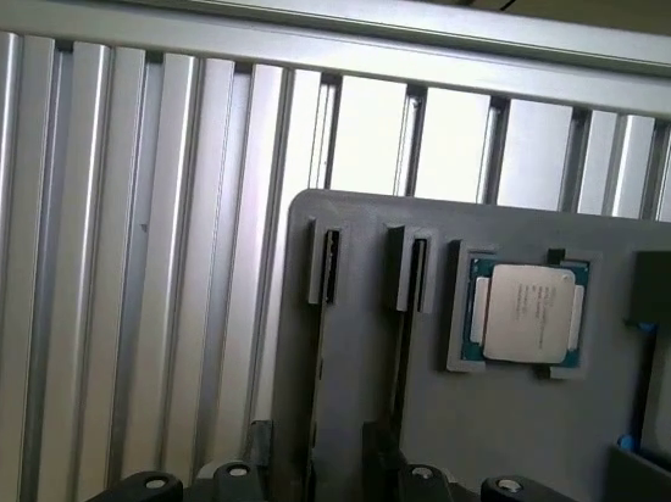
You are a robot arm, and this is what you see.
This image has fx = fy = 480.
(1) 20 mm of clearance, enough for the square silver processor chip? Write 1 for yes and 0 for no.
Solution: 0
(2) Camera distance of the square silver processor chip, in mm? No need to be exact. Just the number.
Solution: 209
